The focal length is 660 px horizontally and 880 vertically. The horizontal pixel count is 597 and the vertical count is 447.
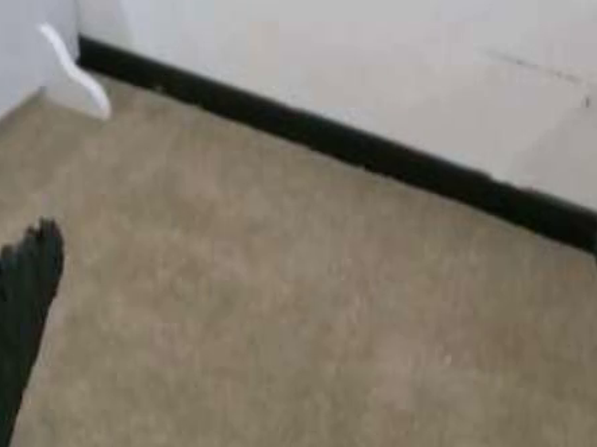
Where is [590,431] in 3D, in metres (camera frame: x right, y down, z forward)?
(0.357, 0.191, 0.811)

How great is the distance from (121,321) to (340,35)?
49.5 centimetres

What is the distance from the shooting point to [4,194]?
1.011 m

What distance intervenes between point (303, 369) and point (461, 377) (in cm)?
20.3

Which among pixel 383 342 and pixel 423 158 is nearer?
pixel 383 342

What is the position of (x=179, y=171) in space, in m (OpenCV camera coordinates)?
(-0.200, -0.065, 1.093)

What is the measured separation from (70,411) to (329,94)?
58.9 cm

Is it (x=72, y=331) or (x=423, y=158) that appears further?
(x=423, y=158)

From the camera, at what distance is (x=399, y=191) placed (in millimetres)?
1109

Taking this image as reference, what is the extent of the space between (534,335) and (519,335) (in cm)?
2.1

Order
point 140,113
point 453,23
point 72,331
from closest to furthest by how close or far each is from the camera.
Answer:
point 72,331 → point 453,23 → point 140,113

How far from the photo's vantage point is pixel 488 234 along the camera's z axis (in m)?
1.052

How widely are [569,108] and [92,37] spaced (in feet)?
2.843

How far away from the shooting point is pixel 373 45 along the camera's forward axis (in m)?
1.064

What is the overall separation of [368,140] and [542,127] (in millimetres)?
276

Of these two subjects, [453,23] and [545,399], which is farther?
[453,23]

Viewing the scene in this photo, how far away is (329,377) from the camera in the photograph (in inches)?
32.67

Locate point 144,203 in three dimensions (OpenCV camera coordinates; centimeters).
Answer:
(-24.4, -2.4, 103.0)

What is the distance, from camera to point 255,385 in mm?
809

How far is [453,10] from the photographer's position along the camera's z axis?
3.257ft

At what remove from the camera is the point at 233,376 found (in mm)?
815

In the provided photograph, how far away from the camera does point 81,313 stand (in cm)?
86.0

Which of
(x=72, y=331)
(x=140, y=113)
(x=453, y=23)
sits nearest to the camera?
(x=72, y=331)
